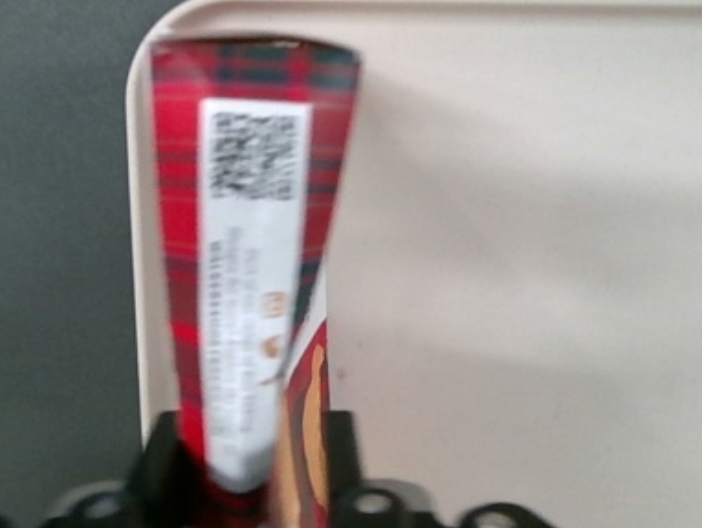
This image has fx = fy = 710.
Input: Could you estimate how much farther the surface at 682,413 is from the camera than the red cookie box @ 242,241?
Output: Around 139 mm.
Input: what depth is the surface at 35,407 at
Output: Around 251 mm.
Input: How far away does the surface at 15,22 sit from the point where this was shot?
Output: Around 215 mm.
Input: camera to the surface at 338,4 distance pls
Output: Around 222 mm.
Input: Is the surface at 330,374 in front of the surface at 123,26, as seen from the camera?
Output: Nope.
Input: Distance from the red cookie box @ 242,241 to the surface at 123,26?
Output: Around 122 mm.
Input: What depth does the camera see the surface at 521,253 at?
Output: Around 251 mm.
